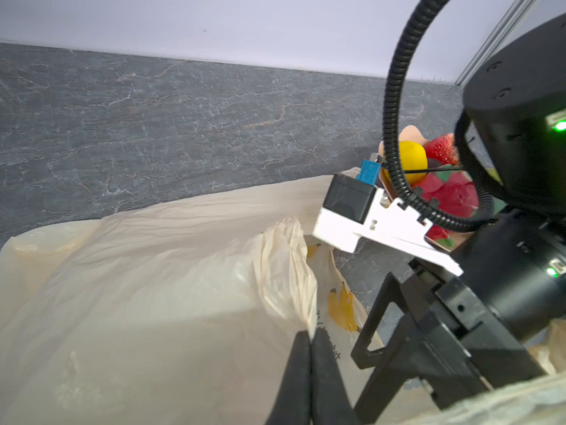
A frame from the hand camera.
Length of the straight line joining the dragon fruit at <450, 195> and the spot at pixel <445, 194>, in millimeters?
~6 mm
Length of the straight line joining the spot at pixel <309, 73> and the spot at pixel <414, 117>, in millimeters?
~283 mm
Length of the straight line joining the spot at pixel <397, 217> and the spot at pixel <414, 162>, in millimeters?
~250 mm
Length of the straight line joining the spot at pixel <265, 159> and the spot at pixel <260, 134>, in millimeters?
~59 mm
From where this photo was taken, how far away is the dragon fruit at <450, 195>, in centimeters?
~31.4 cm
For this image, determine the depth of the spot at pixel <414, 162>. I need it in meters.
~0.354 m
